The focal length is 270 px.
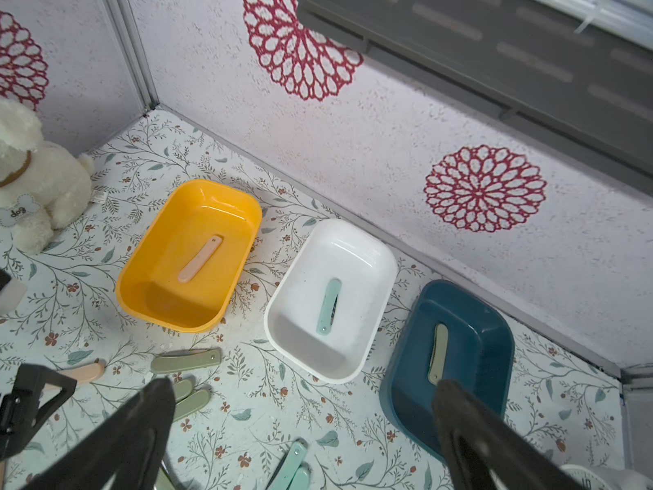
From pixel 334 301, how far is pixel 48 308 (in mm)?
464

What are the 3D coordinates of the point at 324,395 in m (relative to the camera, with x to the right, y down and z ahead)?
(-0.005, 0.222, 0.439)

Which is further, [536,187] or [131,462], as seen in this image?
[536,187]

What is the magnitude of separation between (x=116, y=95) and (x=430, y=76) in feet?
2.22

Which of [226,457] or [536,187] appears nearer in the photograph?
[226,457]

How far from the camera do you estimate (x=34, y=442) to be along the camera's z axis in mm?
329

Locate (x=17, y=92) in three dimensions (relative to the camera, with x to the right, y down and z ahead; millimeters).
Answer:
(-541, -249, 429)

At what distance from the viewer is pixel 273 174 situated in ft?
2.02

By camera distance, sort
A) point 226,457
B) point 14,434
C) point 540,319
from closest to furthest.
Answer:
point 14,434 → point 226,457 → point 540,319

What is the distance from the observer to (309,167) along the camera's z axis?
603 millimetres

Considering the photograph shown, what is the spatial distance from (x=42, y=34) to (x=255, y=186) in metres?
0.43

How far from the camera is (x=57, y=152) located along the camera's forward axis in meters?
0.41

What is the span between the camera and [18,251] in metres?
0.42

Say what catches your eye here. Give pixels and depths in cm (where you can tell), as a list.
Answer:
- white box (314, 369)
- yellow box (136, 293): 41.5 cm
- dark blue box (404, 381): 47.4 cm

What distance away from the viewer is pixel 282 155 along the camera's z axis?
610 millimetres

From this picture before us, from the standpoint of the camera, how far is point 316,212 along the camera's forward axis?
0.59m

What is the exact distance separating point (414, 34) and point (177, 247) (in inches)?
18.26

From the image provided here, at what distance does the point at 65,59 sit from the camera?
0.47 meters
